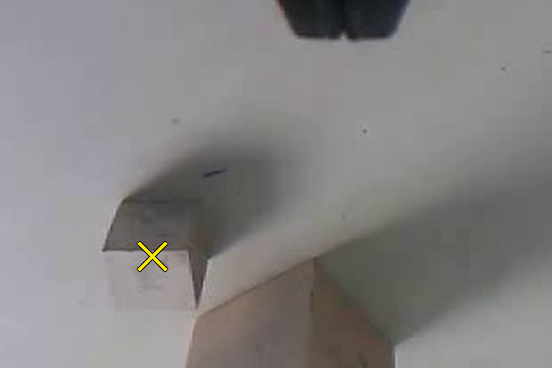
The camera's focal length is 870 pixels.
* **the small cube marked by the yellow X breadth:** 2.0in
